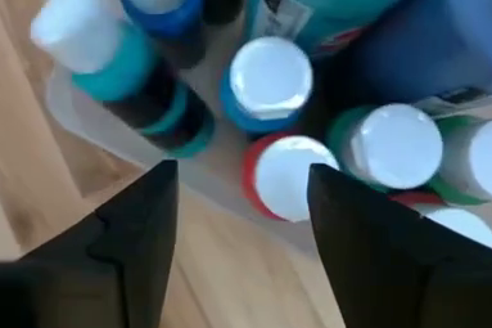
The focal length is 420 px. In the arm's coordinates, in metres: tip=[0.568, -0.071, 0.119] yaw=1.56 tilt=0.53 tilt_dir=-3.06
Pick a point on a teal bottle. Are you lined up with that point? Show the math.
Teal bottle: at (121, 73)
Spot straight below the gripper: (244, 178)
Gap right in the image ≈ -0.037 m
Gap up in the image ≈ 0.032 m
Image right, in the arm's axes = (cos(yaw), sin(yaw)) = (cos(1.56), sin(1.56)) = (0.011, 1.000)
Image up, in the arm's axes = (-sin(yaw), cos(yaw)) = (-1.000, 0.011)
Move = gap right × image right + gap up × image up = -0.037 × (0.011, 1.000) + 0.032 × (-1.000, 0.011) = (-0.032, -0.037) m
New position = tip + move = (0.568, -0.071) + (-0.032, -0.037) = (0.536, -0.108) m
Distance to move = √((-0.032)² + (-0.037)²) = 0.049 m
Lined up (within 0.02 m)? 0.049 ≥ 0.02, so no
